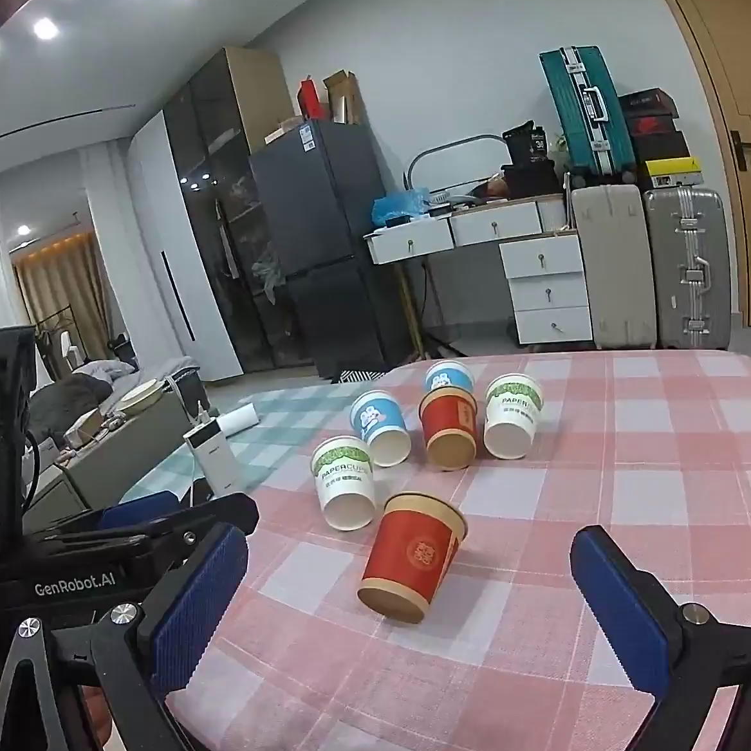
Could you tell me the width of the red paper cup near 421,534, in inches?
2.1in
